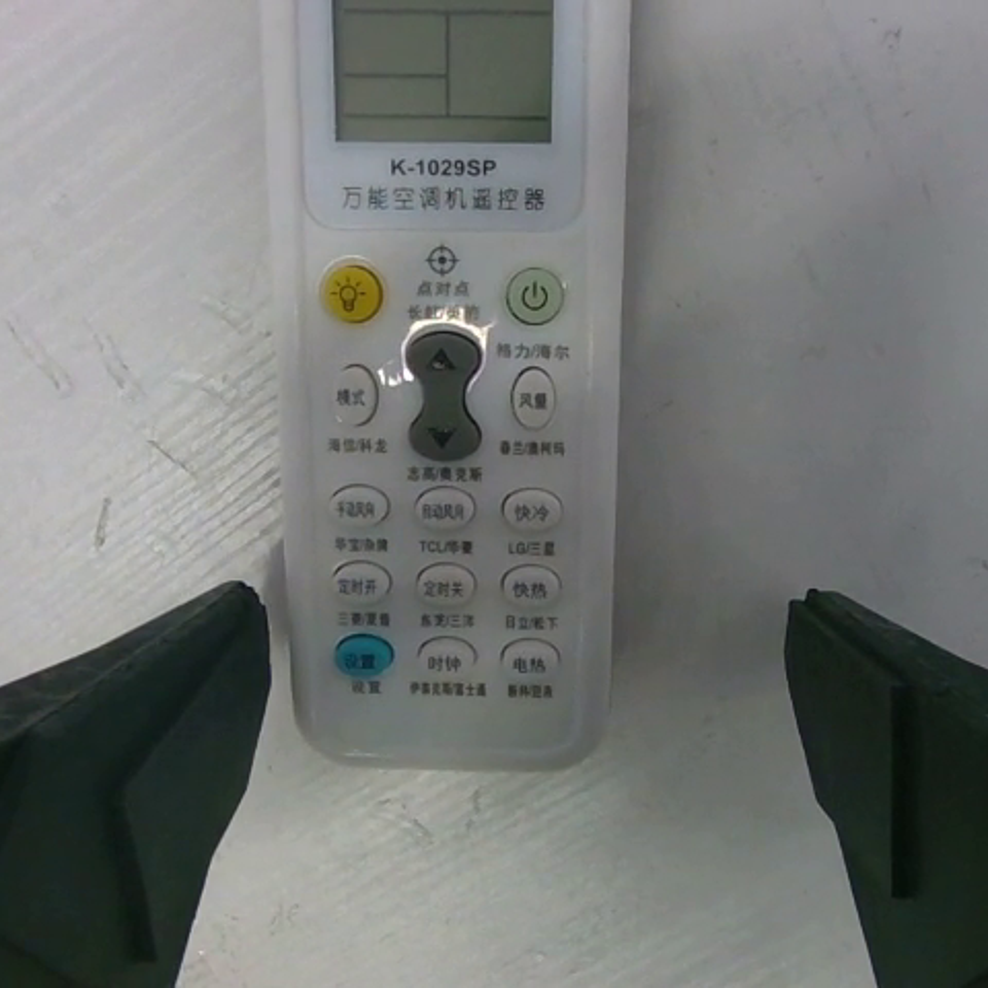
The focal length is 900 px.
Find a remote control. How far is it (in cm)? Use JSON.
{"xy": [445, 101], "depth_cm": 11.9}
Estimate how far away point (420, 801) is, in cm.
16.4
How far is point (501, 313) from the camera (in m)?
0.12
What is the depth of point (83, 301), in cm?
14.7
